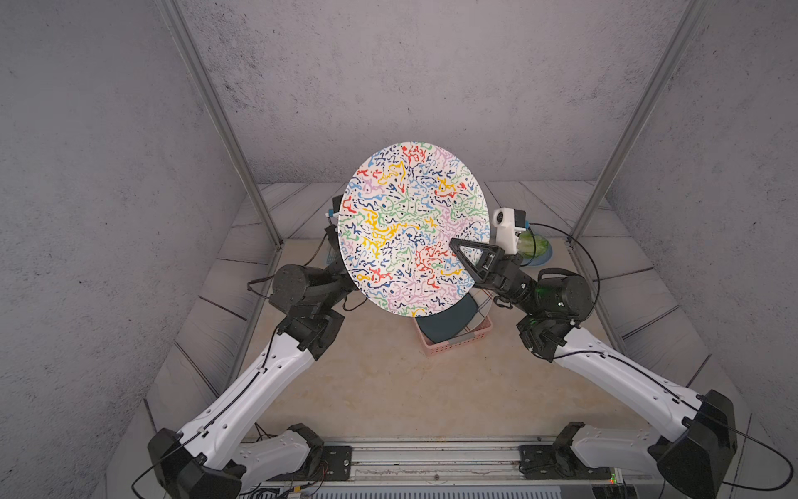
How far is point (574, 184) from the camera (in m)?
1.082
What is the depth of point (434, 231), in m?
0.477
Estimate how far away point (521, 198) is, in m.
1.131
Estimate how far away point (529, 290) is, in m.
0.519
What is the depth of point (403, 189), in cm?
44.9
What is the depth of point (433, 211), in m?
0.475
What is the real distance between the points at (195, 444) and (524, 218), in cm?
56.6
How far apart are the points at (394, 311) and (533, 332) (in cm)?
24.7
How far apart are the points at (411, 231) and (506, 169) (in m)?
0.709
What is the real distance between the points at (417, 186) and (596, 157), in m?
0.846
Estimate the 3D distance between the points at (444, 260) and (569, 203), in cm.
88.9
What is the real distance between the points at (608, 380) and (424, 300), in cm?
30.1
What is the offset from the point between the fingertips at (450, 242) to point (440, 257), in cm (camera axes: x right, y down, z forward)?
-1.7, 2.3, -0.9
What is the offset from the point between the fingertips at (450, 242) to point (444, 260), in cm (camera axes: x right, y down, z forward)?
-1.1, 2.8, -0.6
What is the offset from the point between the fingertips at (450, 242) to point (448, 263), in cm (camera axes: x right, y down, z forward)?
-0.4, 3.3, -0.2
